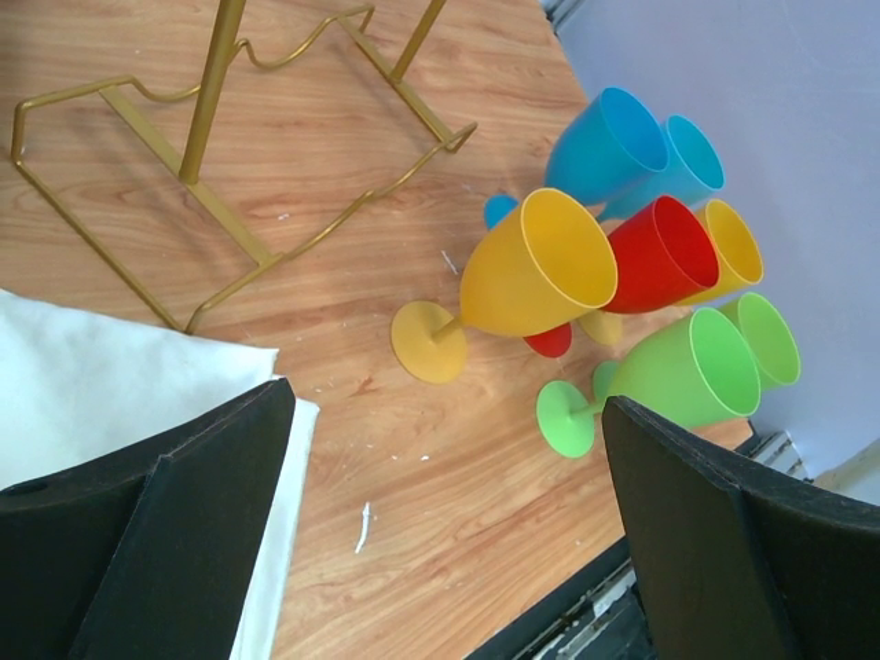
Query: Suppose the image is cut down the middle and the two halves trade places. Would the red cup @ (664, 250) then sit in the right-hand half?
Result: No.
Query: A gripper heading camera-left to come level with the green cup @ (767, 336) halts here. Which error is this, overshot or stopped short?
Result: Overshot.
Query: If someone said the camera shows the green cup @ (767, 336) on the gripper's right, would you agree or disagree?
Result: Agree.
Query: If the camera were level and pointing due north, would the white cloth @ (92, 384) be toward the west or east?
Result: West.
